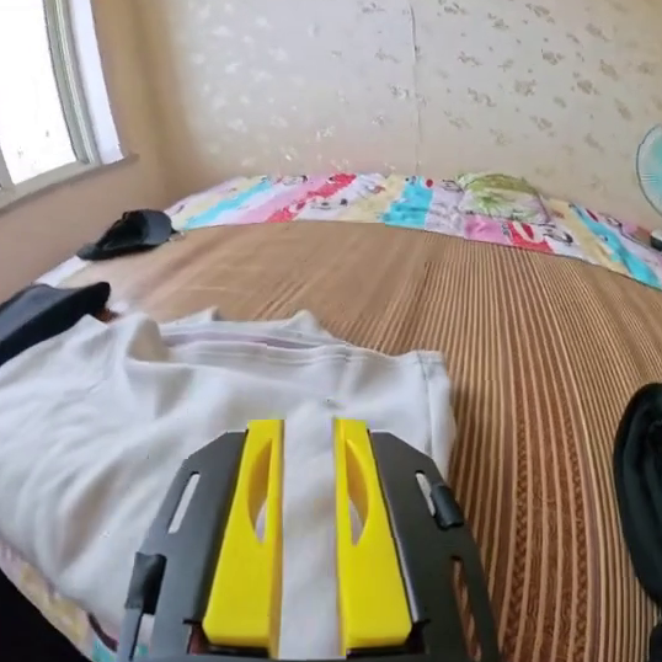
Give me the difference in range between pixel (382, 126) and pixel (513, 489), the first being farther. Give it in centimeters. Say it as you would aloud. -> one hundred thirty-five centimetres
Which one is more distant from the lens: pixel (213, 134) or pixel (454, 175)? -> pixel (213, 134)
camera to pixel (117, 153) distance pls
Give it in centimeters. Say it as you would aloud. -> one hundred seventy centimetres
How much distance separates the camera from pixel (479, 160)? Give it in centimeters. Say it as you would aloud. -> one hundred fifty-five centimetres
Estimate the camera's range to pixel (227, 127). Give it in centimeters. Say it as you would aloud. -> one hundred eighty-three centimetres
